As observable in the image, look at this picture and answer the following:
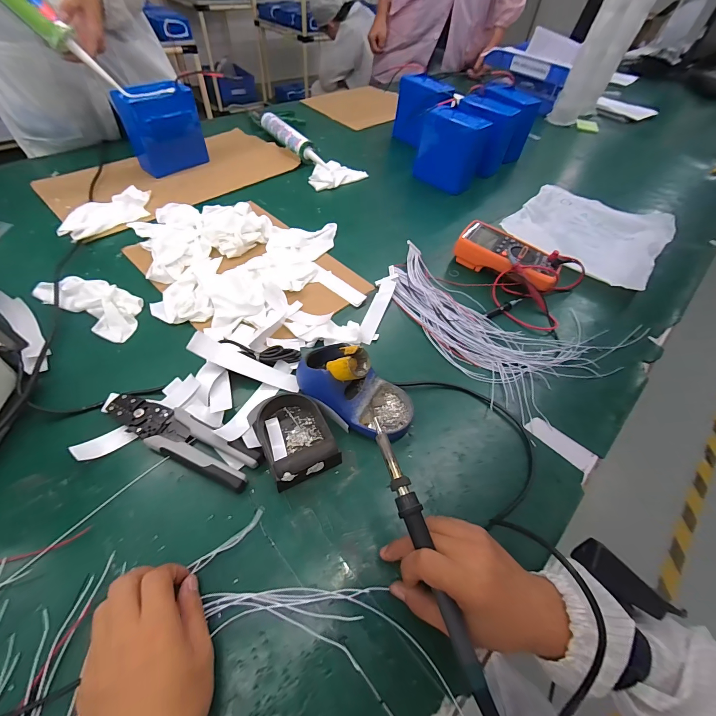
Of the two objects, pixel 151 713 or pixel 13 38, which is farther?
pixel 13 38

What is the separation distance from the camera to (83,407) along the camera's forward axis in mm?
405

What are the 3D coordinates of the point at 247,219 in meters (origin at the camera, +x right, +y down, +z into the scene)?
(-0.197, -0.246, 0.599)

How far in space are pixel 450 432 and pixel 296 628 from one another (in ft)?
0.849

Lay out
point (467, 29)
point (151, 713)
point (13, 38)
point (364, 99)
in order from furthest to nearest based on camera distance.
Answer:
point (467, 29), point (364, 99), point (13, 38), point (151, 713)

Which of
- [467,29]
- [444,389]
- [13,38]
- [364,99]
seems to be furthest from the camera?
[467,29]

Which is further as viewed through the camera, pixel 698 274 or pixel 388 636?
pixel 698 274

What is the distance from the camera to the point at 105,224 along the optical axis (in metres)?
0.612

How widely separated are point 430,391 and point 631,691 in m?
0.315

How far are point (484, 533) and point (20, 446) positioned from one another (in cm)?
49.9

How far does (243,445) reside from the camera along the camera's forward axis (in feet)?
1.241

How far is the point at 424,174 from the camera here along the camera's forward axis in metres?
0.809

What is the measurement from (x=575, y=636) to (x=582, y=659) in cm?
1.4

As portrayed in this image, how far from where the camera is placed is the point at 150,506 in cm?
35.1

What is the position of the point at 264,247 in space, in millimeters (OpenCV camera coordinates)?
(-170, -202, 612)

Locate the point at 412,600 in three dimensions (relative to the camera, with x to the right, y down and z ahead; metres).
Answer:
(0.047, 0.207, 0.287)

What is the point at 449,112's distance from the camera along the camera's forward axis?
0.746 meters

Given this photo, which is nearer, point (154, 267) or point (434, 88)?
point (154, 267)

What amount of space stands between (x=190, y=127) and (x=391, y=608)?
919mm

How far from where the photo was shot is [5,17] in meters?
0.623

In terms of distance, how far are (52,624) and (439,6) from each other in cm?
183.7

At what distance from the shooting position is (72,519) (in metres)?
0.337

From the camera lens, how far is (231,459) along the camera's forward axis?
37.9cm
